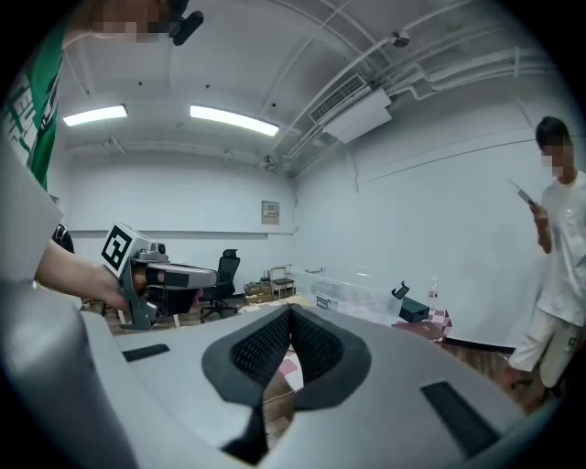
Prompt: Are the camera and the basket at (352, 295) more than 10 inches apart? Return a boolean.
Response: True

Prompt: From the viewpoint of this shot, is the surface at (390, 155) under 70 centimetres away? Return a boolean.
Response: False

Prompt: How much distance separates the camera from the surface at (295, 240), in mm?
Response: 3422 millimetres.

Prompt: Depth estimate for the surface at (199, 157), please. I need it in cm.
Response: 234.7 centimetres.

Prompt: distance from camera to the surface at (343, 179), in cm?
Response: 225.5 centimetres.

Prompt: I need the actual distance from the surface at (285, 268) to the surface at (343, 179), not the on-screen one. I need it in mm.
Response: 2217 millimetres.

